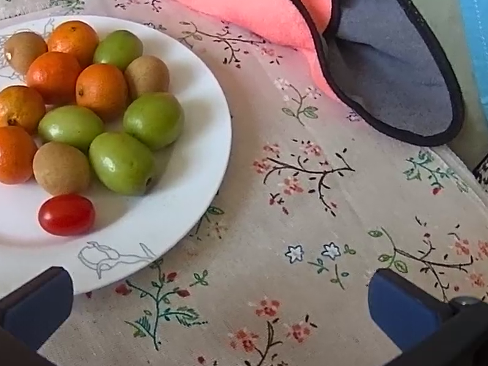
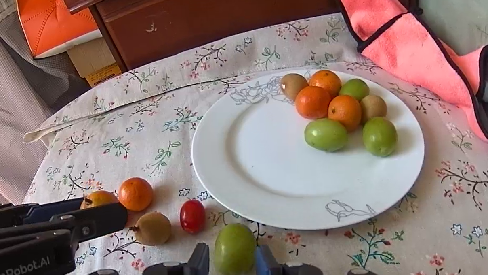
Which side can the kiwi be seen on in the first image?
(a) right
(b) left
b
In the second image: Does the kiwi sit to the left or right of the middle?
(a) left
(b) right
a
